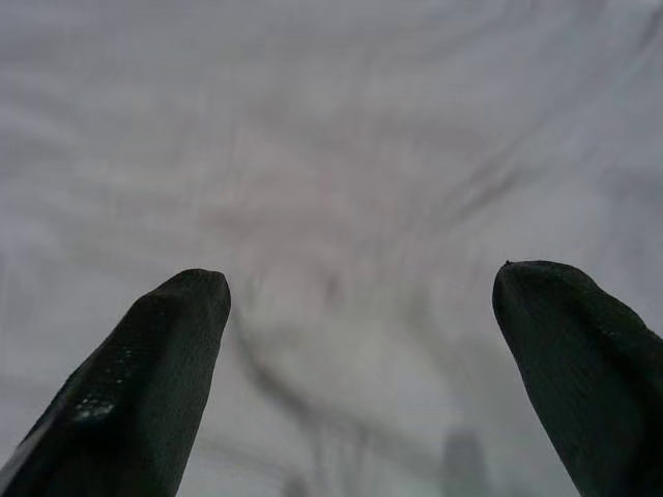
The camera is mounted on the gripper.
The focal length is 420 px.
| nearest pick (the spot at pixel (491, 480), the spot at pixel (227, 196)) | The spot at pixel (491, 480) |
| true distance the spot at pixel (310, 251) to the spot at pixel (615, 317) | 27.5 centimetres |
| distance camera to the spot at pixel (303, 233) | 35.0 centimetres |
| camera-to-spot at pixel (310, 251) distance | 33.6 centimetres |
| the spot at pixel (615, 317) range from camera | 6.8 centimetres |
| viewer distance to the spot at pixel (373, 170) | 37.8 centimetres |
| camera range to the spot at pixel (527, 124) | 37.0 centimetres |
| Euclidean the spot at pixel (373, 170)–the spot at pixel (527, 124) | 14.3 centimetres |
